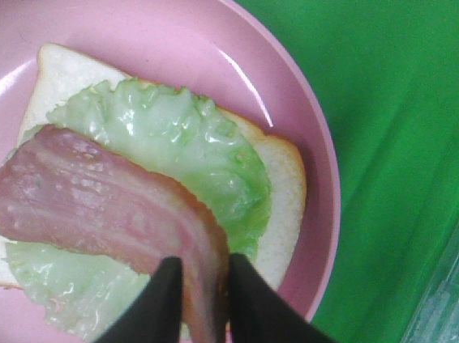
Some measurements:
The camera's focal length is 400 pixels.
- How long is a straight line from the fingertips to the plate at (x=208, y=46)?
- About 4.4 inches from the plate at (x=208, y=46).
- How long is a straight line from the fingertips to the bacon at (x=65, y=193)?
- About 2.2 inches from the bacon at (x=65, y=193).
